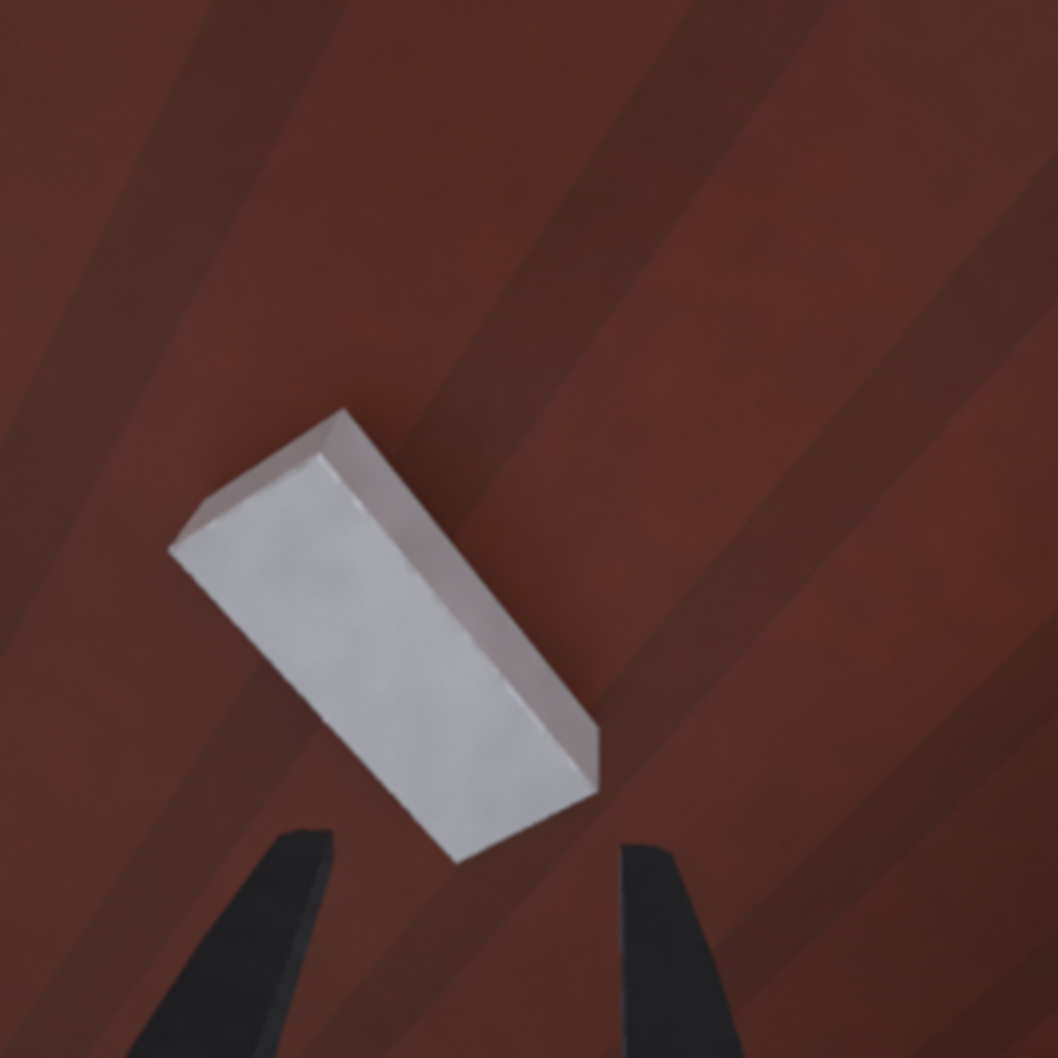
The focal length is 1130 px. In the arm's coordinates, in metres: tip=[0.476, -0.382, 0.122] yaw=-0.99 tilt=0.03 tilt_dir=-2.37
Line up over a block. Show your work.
Block: pixel (393, 638)
Spot straight below the gripper: (511, 597)
Error right in the image ~ -0.016 m
Error up in the image ~ 0.003 m
Image right, in the arm's axes = (cos(yaw), sin(yaw)) = (cos(-0.99), sin(-0.99)) = (0.549, -0.836)
Image up, in the arm's axes = (-sin(yaw), cos(yaw)) = (0.836, 0.549)
Move = error right * image right + error up * image up = -0.016 * (0.549, -0.836) + 0.003 * (0.836, 0.549) = (-0.006, 0.015) m
Target = tip + move = (0.476, -0.382) + (-0.006, 0.015) = (0.470, -0.367) m
Length of the move = sqrt((-0.006)**2 + 0.015**2) = 0.016 m
Lined up already (within 0.02 m)? 0.016 < 0.02, so yes
